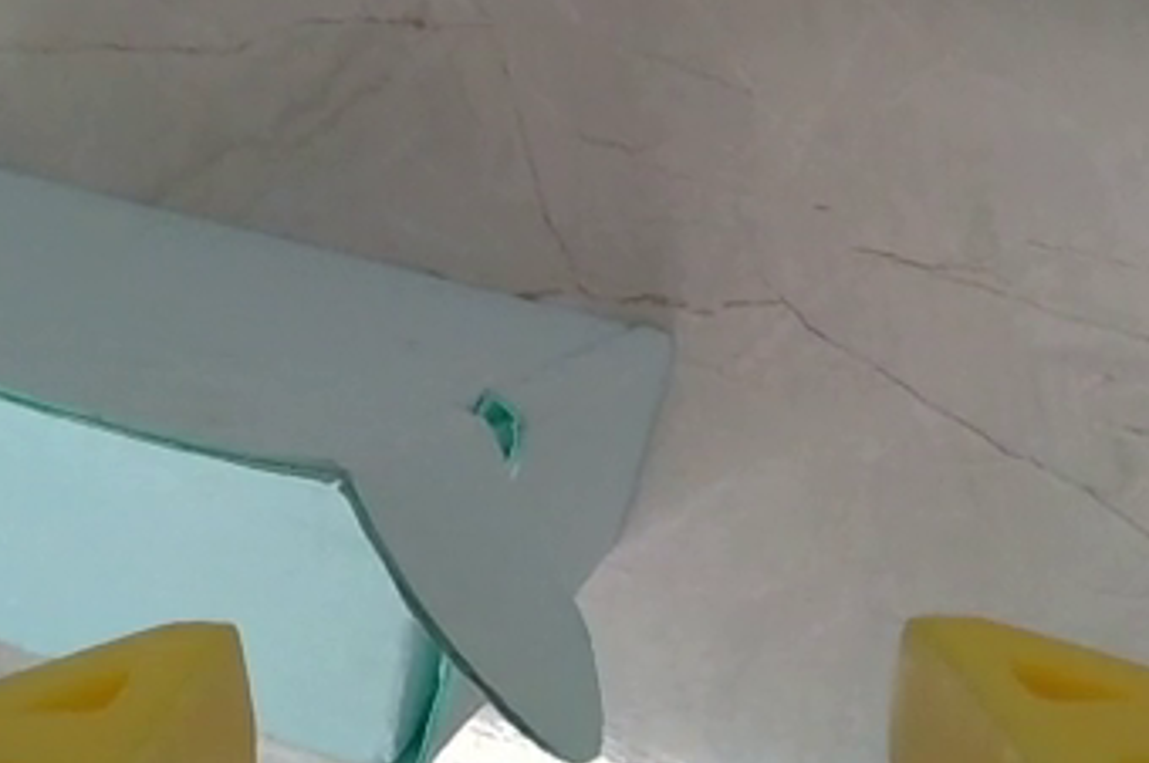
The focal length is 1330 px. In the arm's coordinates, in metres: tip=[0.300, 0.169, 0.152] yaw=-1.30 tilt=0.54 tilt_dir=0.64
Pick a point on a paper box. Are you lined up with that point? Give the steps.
Paper box: pixel (55, 420)
Spot straight below the gripper: (740, 423)
Gap right in the image ~ -0.059 m
Gap up in the image ~ 0.014 m
Image right, in the arm's axes = (cos(yaw), sin(yaw)) = (cos(-1.30), sin(-1.30)) = (0.267, -0.964)
Image up, in the arm's axes = (-sin(yaw), cos(yaw)) = (0.964, 0.267)
Move = gap right * image right + gap up * image up = -0.059 * (0.267, -0.964) + 0.014 * (0.964, 0.267) = (-0.002, 0.061) m
Goal = tip + move = (0.300, 0.169) + (-0.002, 0.061) = (0.298, 0.230) m
Distance to move = sqrt((-0.002)**2 + 0.061**2) = 0.061 m
Lined up (within 0.02 m)? 0.061 >= 0.02, so no
